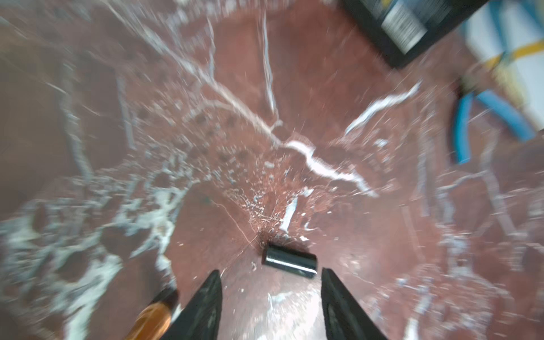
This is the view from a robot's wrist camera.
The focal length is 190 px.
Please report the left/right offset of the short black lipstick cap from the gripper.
0.017m to the right

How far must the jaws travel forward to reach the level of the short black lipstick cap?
~0.057m

